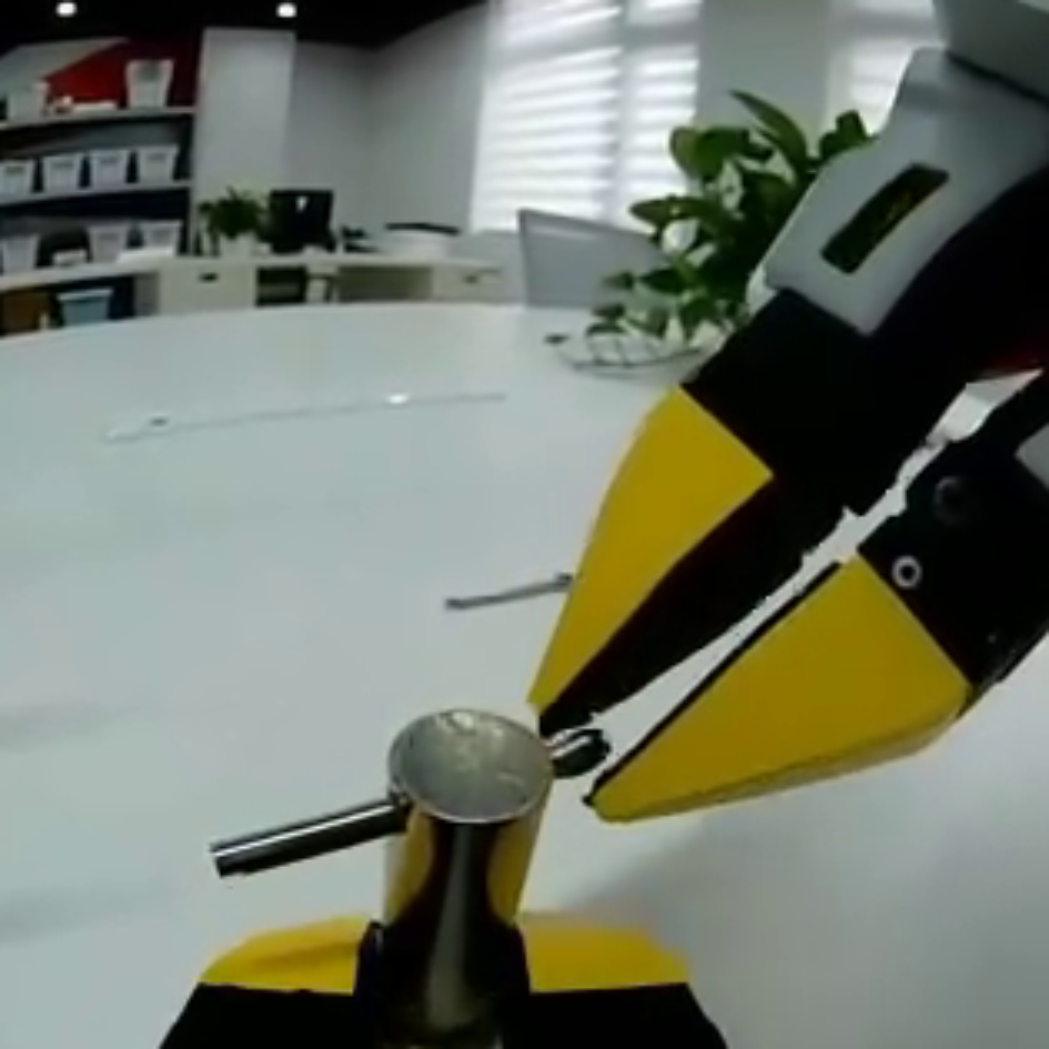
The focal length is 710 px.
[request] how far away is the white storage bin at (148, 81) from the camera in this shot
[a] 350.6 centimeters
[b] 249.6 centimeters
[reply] a
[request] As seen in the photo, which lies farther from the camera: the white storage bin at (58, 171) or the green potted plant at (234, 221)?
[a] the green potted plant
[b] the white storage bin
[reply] b
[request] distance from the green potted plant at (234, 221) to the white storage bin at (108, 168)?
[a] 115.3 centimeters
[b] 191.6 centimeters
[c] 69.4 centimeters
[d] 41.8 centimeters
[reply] b
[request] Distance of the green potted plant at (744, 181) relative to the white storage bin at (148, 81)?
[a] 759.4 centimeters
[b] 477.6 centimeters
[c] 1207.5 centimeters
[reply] b
